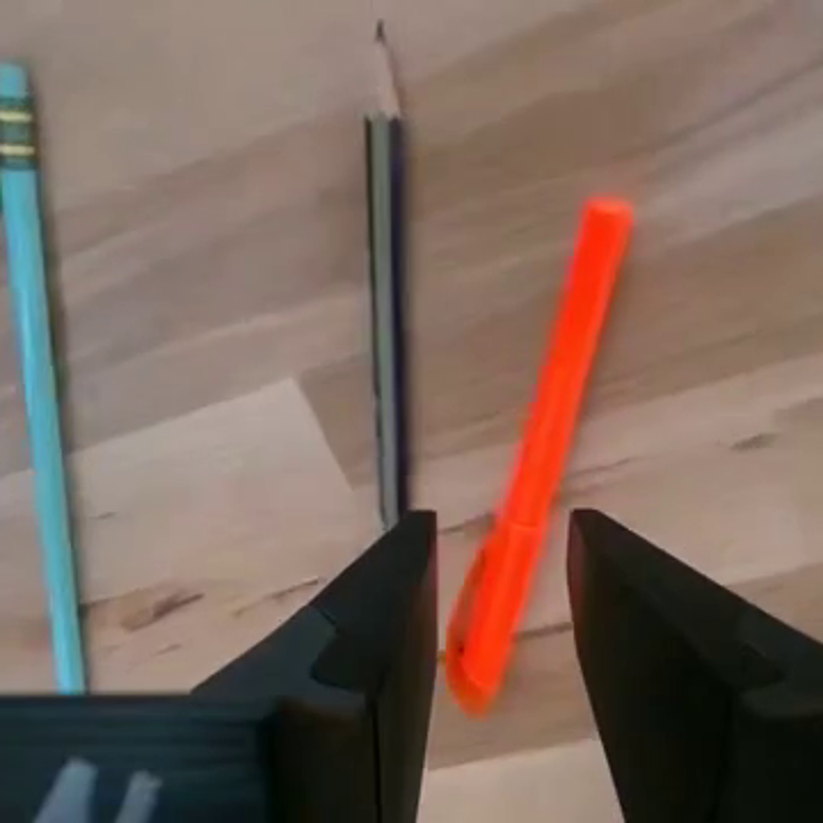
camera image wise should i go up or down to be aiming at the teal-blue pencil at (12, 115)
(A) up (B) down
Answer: A
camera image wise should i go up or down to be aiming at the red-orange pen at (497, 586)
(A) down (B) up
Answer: A
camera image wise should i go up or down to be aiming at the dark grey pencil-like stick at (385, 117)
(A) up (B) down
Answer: A
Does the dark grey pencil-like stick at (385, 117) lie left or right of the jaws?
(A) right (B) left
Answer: B
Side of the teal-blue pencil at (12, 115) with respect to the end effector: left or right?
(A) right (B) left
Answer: B
